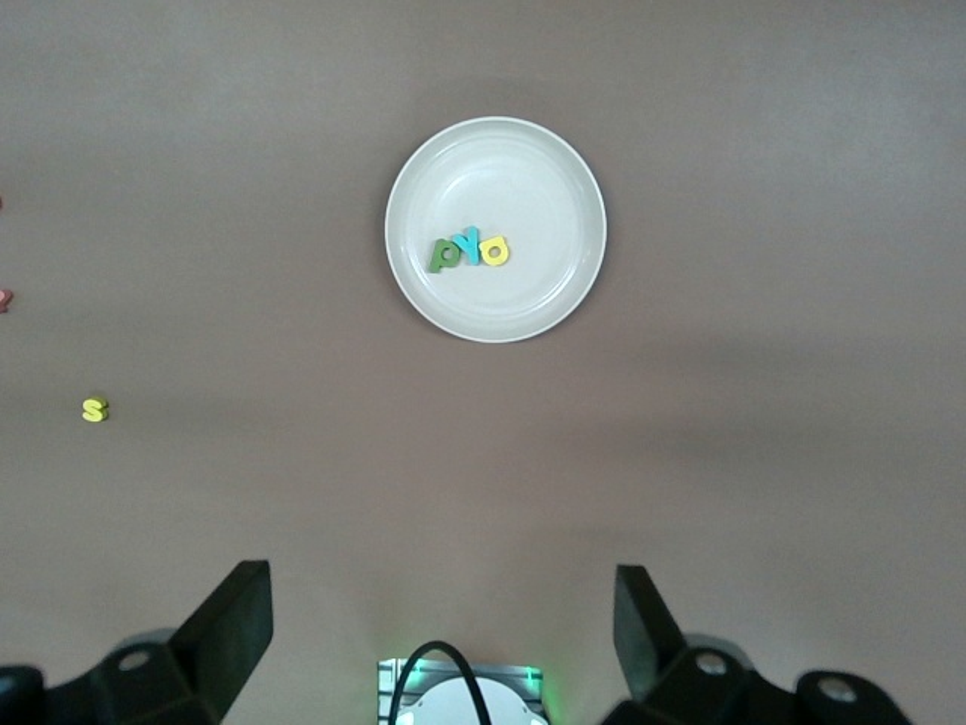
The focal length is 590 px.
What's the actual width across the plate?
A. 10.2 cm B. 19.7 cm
B
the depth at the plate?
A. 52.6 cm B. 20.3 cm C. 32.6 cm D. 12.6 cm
A
